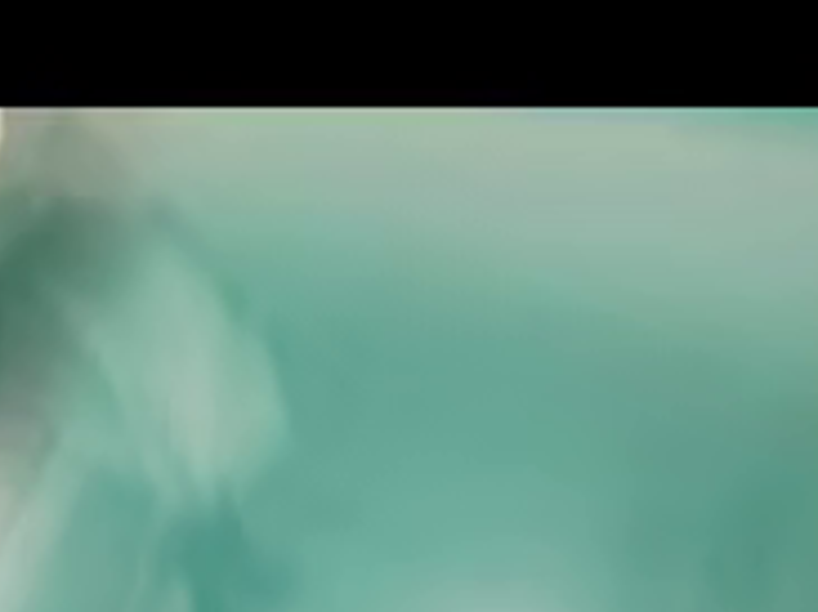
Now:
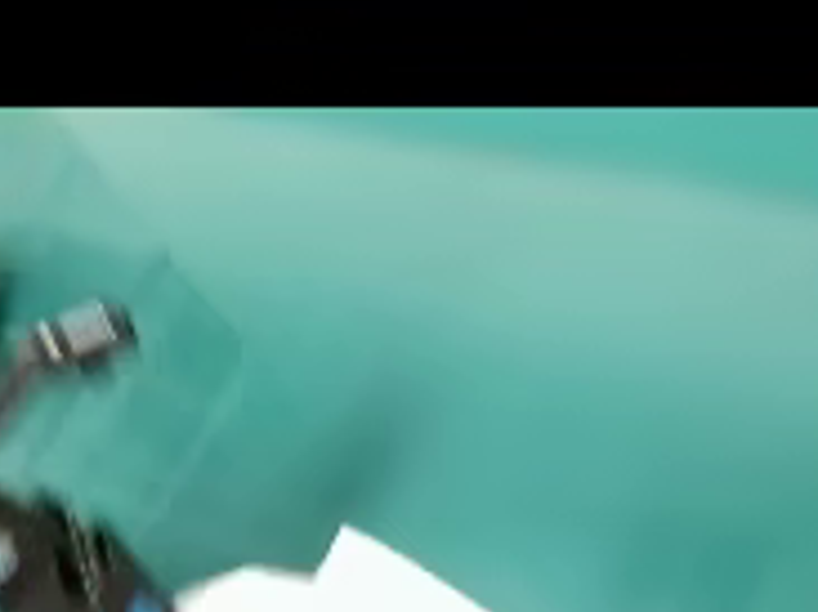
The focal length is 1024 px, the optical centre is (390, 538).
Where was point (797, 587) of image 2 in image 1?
[793, 609]
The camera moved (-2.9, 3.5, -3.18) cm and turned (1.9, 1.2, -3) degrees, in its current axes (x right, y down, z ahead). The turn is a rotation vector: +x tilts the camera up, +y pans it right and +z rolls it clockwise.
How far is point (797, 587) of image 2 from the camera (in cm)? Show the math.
Match in image 1: (793, 609)
Lens distortion: small
With the camera's turn undone = (793, 609) rotated by (-1.9, -1.2, 3) degrees = (765, 663)
Shift in y = 663 - 587 = 76 px
Pixels from centre = 663 - 538 = 125 px
Depth = (focal length × move down - pixels from centre × move ahead) / shift = (1024 × 3.5 - 125 × (-3.18)) / 76 = (3584 - (-397.5)) / 76 = 3981.5 / 76 = 52.4 cm
